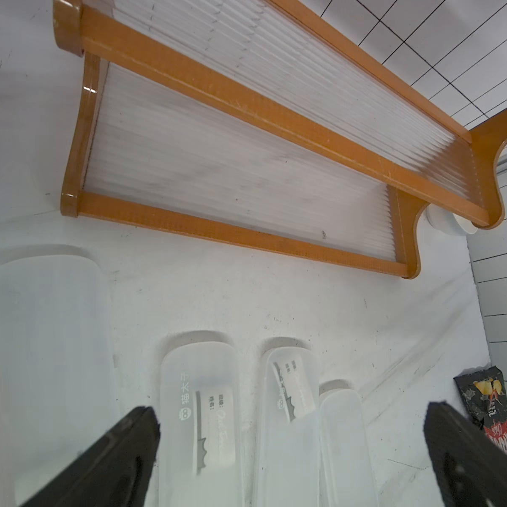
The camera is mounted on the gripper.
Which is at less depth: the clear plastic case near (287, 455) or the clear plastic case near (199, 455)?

I'd say the clear plastic case near (199, 455).

